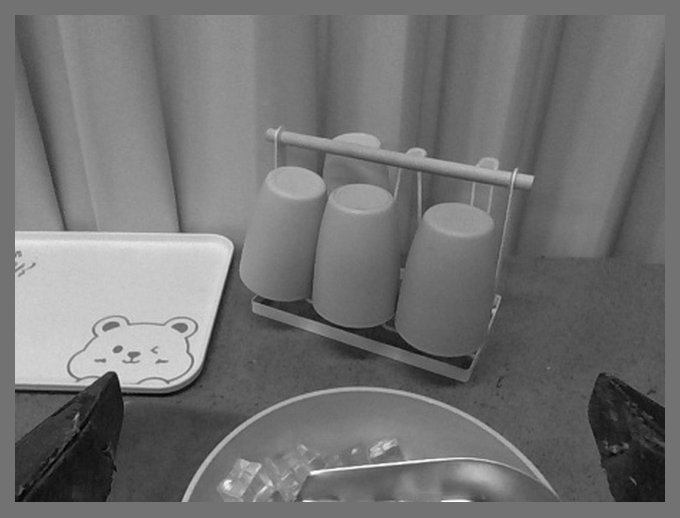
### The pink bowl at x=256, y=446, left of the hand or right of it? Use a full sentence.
Relative to the gripper, the pink bowl at x=256, y=446 is on the left.

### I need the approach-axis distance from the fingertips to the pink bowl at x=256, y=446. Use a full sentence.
To be level with the pink bowl at x=256, y=446, the gripper must still advance 16.2 cm.

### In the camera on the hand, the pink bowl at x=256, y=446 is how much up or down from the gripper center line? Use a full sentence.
Seen from the wrist camera, the pink bowl at x=256, y=446 sits off the gripper axis vertically, at 19.7 cm down.

